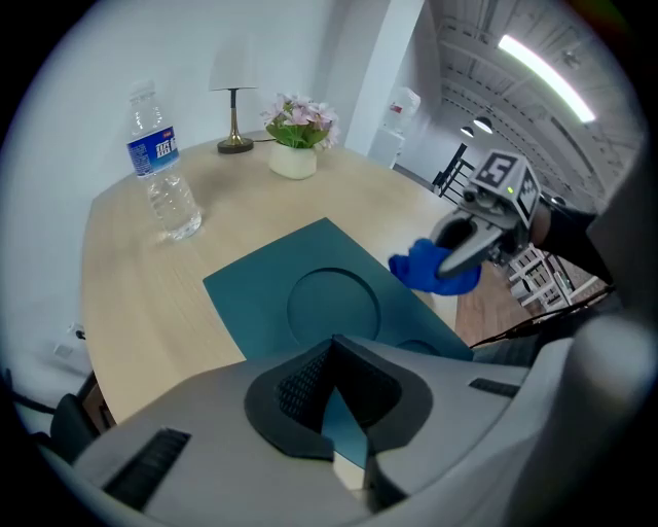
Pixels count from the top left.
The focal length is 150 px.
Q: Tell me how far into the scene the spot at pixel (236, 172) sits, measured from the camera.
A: It's roughly 13.5 in from the lens.
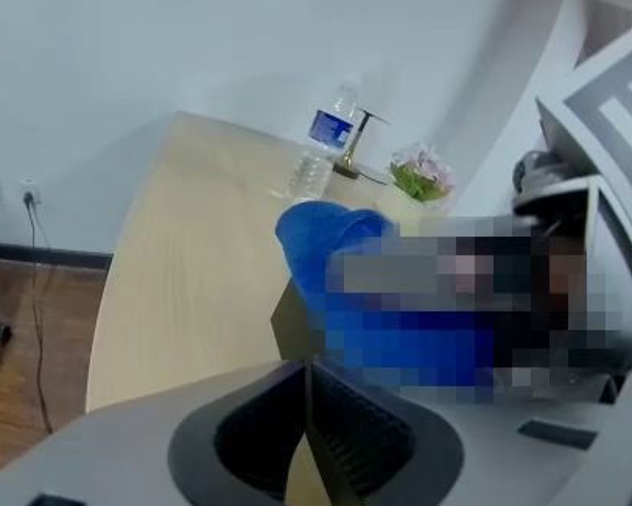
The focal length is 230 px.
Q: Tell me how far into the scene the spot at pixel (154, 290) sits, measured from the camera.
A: It's roughly 6.6 in from the lens.
